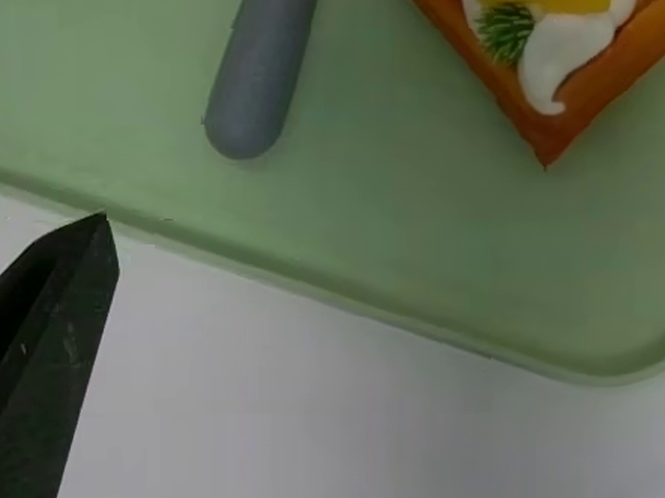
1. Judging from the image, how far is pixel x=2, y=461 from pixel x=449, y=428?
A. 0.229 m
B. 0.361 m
A
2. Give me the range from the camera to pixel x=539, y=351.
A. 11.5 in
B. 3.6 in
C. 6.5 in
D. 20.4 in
A
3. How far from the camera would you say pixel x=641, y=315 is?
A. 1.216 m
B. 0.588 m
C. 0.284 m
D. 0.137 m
C
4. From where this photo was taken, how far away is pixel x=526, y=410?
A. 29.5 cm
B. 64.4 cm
A
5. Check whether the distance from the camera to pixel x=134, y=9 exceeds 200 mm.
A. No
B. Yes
B
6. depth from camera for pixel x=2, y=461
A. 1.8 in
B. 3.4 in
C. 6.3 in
B
